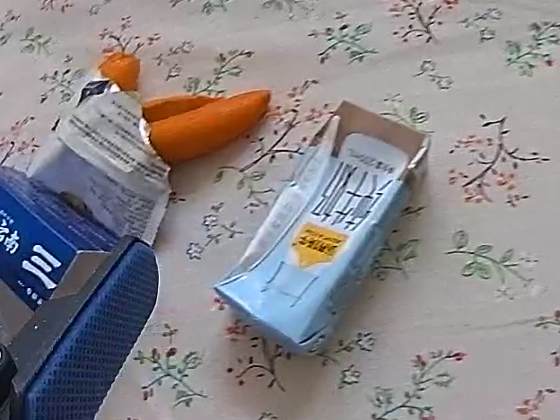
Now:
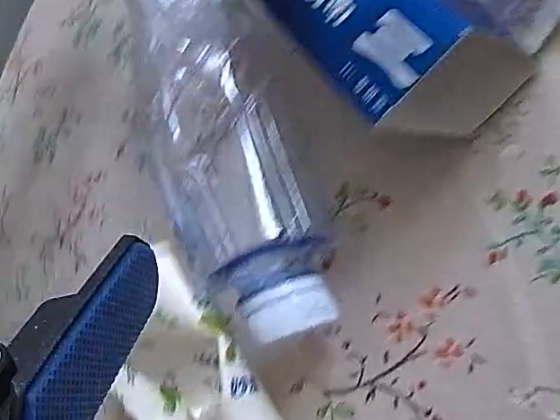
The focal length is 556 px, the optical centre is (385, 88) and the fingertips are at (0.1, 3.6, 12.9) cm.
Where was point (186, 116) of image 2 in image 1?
out of view
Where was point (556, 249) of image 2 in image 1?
[183, 383]
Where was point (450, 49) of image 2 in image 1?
[70, 265]
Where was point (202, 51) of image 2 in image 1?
out of view
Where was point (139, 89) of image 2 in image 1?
out of view
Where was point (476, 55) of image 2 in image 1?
[91, 265]
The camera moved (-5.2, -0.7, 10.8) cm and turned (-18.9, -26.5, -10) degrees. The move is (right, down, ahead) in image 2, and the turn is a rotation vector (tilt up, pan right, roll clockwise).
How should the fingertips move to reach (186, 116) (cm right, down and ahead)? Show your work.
Same point in image 1: out of view, so can't triangulate
Estimated depth ≈ 19.9 cm
Right of the camera ≈ -7.5 cm
Down from the camera ≈ 1.0 cm
From the fingertips = (right, down, depth) - fingertips = (-7.5, 1.0, 19.9) - (0.1, 3.6, 12.9) = (-7.6, -2.6, 7.0) cm
Between the fingers? no
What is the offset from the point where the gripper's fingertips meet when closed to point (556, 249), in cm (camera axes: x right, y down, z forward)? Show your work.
Same point in image 1: (183, 383)
Lens distortion: too large to triangulate
Estimated depth ≈ 17.8 cm
Right of the camera ≈ 5.9 cm
Down from the camera ≈ 5.5 cm
From the fingertips = (right, down, depth) - fingertips = (5.9, 5.5, 17.8) - (0.1, 3.6, 12.9) = (5.8, 1.9, 4.9) cm
Between the fingers? no
